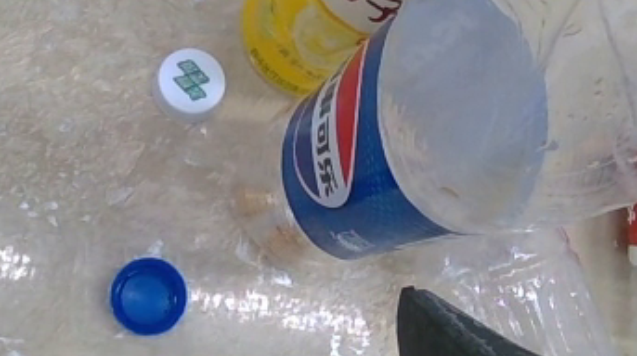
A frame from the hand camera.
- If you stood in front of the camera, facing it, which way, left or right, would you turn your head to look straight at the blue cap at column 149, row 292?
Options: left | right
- right
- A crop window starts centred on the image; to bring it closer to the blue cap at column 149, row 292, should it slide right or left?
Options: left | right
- left
